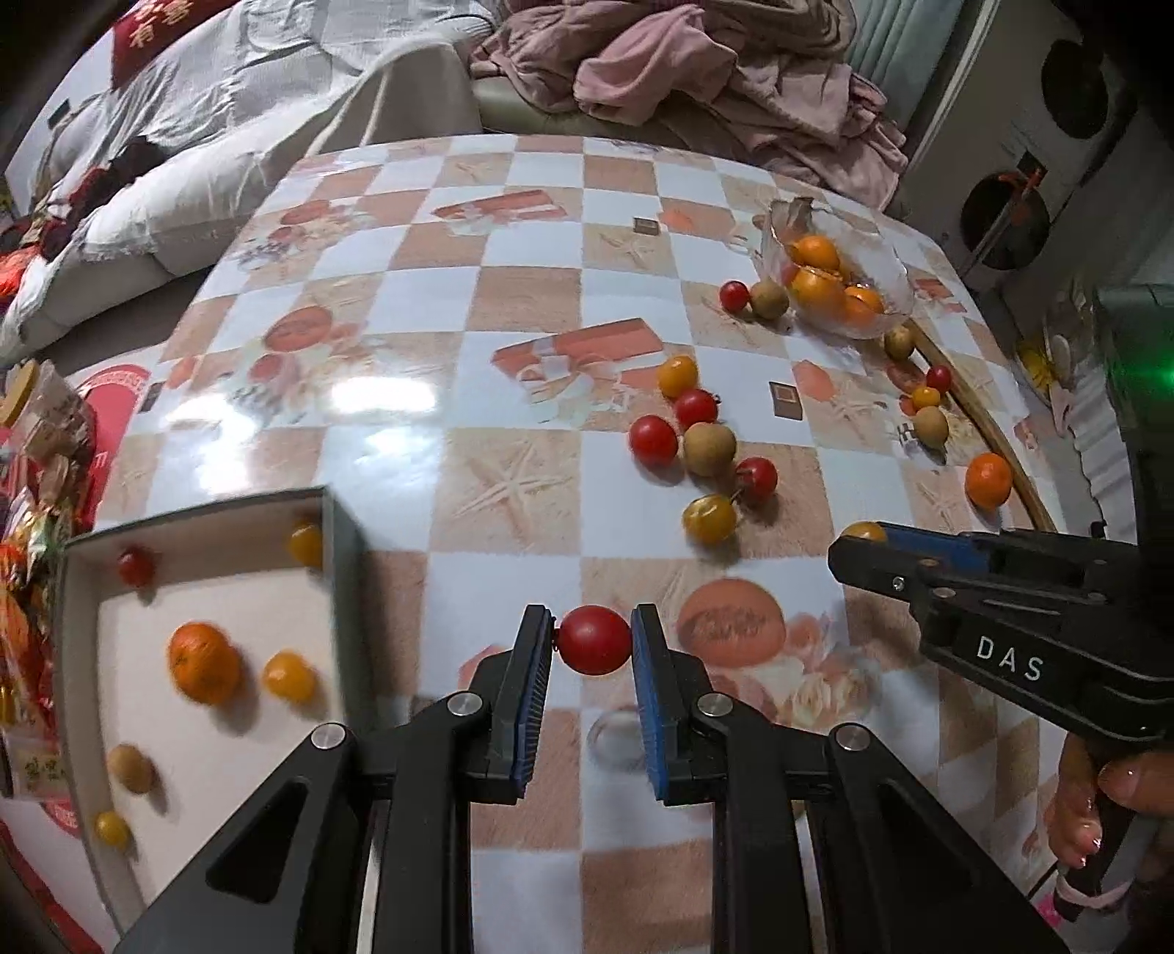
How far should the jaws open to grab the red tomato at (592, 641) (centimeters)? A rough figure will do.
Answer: Around 2 cm, I'd say.
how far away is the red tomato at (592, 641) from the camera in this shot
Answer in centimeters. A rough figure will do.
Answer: Roughly 11 cm.
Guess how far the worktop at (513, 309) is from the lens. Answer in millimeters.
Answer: It's 246 mm away.
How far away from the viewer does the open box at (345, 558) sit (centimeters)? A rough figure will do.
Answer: That's 16 cm.
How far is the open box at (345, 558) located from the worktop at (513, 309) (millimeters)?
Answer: About 168 mm, straight-line.
